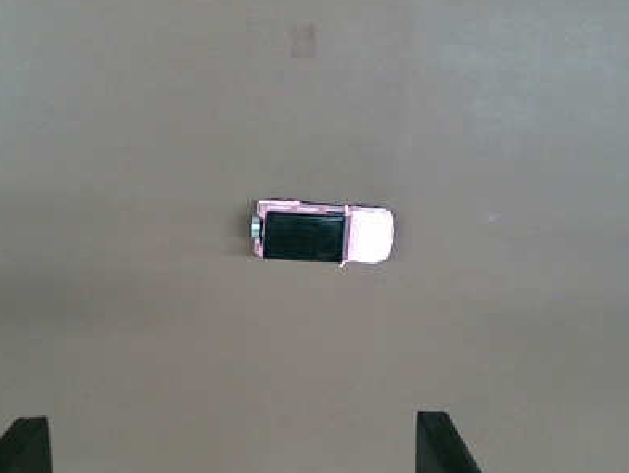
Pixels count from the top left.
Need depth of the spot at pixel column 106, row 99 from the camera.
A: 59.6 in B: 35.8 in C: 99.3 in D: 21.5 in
D
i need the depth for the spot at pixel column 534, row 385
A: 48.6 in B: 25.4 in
B
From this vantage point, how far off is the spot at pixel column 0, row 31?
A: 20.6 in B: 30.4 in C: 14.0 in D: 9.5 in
A
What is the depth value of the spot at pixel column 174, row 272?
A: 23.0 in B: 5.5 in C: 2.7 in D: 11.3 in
A
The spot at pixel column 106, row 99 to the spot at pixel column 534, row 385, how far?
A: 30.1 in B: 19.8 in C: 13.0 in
B
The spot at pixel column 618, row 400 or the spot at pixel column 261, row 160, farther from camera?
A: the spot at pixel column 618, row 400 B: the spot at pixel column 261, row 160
A
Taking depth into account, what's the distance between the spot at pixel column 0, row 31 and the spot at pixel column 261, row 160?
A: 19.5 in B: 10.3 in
B
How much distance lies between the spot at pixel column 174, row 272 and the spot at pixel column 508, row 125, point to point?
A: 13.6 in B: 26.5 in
A
